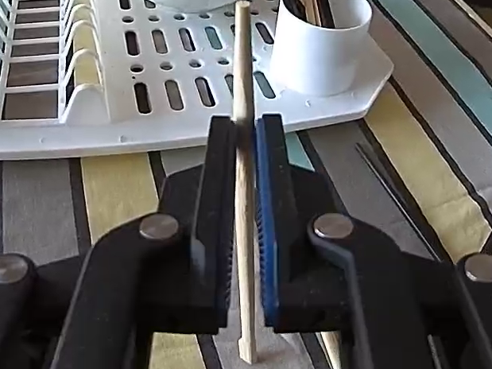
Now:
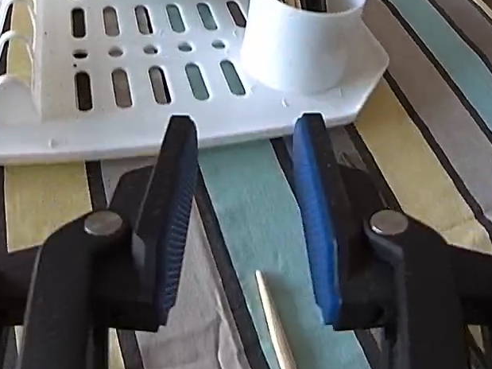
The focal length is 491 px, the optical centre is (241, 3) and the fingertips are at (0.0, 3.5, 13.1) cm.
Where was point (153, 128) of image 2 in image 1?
[202, 124]
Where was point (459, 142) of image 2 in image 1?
[454, 134]
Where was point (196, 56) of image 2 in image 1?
[233, 68]
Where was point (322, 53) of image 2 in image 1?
[337, 63]
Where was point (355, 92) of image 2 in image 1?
[365, 94]
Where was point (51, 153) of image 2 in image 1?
[120, 146]
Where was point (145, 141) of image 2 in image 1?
[197, 135]
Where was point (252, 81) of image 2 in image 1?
[280, 87]
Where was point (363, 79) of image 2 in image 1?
[371, 83]
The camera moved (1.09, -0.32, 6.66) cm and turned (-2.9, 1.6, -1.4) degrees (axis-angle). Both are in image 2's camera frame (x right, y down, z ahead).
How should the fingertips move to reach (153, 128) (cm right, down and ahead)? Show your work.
In image 1: (202, 124)
Lens distortion: too large to triangulate
Depth by eye ≈ 25.1 cm
Right of the camera ≈ -4.7 cm
Down from the camera ≈ 6.6 cm
Offset = (right, down, depth) - fingertips = (-4.7, 6.6, 25.1) - (0.0, 3.5, 13.1) = (-4.7, 3.1, 12.0) cm
Would closing now pinch that exact spot? no
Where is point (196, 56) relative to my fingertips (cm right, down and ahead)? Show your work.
In image 1: (233, 68)
Lens distortion: small
Without the rotation = (233, 68) rotated by (2.9, -1.6, 1.4) degrees = (218, 43)
Parallax in x = 218 - 196 = 22 px
Pixels from centre = 218 - 241 = -23 px
Depth = (focal length × move right - pixels from centre × move ahead) / parallax = (491 × 1.09 - (-23) × 6.66) / 22 = (535.19 - (-153.18)) / 22 = 688.37 / 22 = 31.3 cm
Right of the camera = (x - centre x) × depth / focal length = (196 - 241) × 31.3 / 491 = -2.9 cm
Down from the camera = (y - centre y) × depth / focal length = (56 - 3) × 31.3 / 491 = 3.4 cm
Offset = (right, down, depth) - fingertips = (-2.9, 3.4, 31.3) - (0.0, 3.5, 13.1) = (-2.9, -0.1, 18.2) cm
Would closing now pinch that exact spot? no
